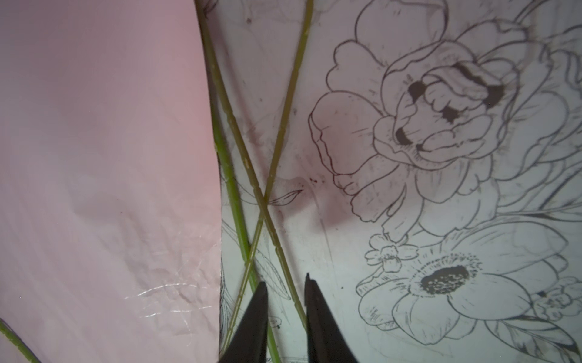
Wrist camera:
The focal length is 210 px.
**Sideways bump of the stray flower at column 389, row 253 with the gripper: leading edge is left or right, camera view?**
Right.

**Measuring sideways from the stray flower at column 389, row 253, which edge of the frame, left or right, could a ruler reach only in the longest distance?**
Left.

